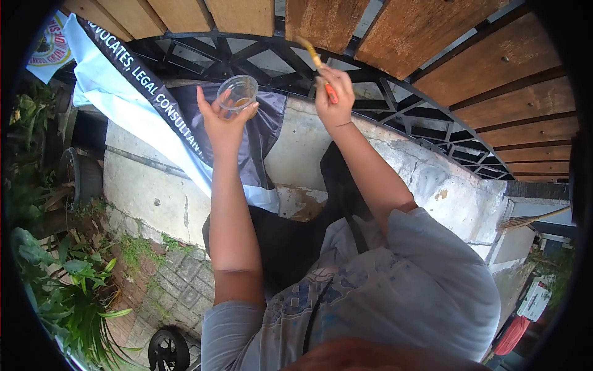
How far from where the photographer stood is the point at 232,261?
0.341m

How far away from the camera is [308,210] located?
32.71 inches

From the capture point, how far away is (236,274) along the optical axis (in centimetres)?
33.8

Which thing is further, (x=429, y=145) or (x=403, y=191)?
(x=429, y=145)

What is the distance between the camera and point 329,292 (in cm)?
25.5

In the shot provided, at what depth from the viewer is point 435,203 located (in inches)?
34.27

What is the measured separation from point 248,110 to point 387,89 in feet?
1.345

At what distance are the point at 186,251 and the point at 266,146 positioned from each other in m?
0.691

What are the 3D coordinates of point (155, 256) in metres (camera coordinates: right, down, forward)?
(-0.850, 0.463, 0.855)

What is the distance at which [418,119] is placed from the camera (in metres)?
0.790

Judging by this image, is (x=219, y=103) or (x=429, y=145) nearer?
(x=219, y=103)

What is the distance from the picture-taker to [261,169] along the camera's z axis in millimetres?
750

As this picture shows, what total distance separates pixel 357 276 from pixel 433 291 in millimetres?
121

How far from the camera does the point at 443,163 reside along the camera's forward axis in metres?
0.824

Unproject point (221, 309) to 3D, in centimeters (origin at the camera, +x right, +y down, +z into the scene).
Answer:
(-12.3, 21.8, 24.9)

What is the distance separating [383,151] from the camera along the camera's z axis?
79.8cm

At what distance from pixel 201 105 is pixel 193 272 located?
0.969 m

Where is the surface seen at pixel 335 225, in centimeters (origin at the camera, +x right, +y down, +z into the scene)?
(10.7, 11.7, 47.4)

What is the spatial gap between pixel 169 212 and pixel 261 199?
510 mm

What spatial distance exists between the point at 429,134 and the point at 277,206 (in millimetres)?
723
